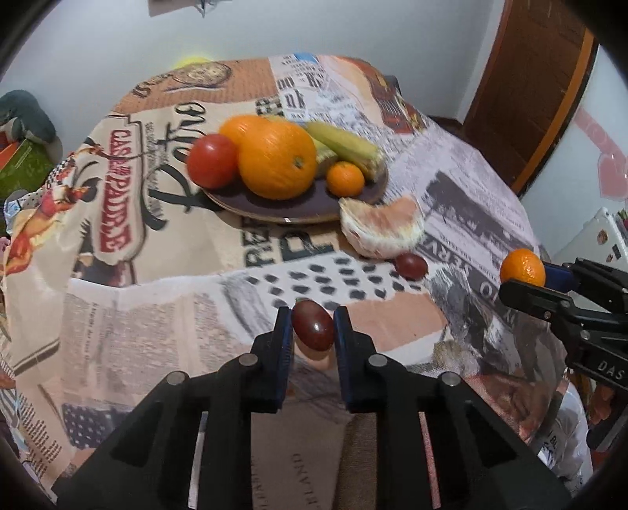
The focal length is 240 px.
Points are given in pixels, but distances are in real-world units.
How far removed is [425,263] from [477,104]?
2159 mm

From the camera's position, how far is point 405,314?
16.0 cm

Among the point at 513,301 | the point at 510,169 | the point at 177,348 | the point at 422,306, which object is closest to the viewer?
the point at 513,301

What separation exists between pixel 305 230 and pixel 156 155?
0.23m

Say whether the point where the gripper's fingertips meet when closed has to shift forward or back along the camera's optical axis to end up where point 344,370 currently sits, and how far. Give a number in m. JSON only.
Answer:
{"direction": "back", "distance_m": 0.054}

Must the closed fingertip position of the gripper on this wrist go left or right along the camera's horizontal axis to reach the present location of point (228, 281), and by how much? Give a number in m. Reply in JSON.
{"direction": "left", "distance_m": 0.063}

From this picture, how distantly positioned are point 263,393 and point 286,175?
0.15 metres

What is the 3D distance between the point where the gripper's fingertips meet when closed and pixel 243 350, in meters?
0.05

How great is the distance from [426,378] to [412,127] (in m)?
0.39

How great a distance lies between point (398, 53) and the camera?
1070 mm

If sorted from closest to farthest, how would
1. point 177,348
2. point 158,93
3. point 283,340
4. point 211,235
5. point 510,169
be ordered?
1. point 283,340
2. point 177,348
3. point 211,235
4. point 158,93
5. point 510,169

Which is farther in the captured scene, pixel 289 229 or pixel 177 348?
pixel 289 229

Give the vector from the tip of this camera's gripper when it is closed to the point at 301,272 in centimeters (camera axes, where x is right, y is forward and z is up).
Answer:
(-1.0, 4.6, 2.0)

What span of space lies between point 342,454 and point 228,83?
1.826ft

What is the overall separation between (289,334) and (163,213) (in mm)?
177

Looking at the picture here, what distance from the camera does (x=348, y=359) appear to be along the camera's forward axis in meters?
0.08

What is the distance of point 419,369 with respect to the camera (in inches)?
5.34

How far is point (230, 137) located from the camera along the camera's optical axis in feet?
0.63

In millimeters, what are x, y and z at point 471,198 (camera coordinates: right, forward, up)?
(202, 257, 70)

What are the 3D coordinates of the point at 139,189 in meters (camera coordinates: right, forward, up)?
(-0.196, 0.211, 0.071)

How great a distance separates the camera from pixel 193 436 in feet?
0.16

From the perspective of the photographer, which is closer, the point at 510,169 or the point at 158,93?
the point at 158,93

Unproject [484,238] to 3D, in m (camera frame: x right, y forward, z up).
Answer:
(0.189, 0.220, 0.016)

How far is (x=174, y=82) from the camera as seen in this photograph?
322mm

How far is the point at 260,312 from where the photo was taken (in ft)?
0.51

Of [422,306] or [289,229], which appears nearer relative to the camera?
[422,306]

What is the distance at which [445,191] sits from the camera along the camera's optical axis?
0.25 m
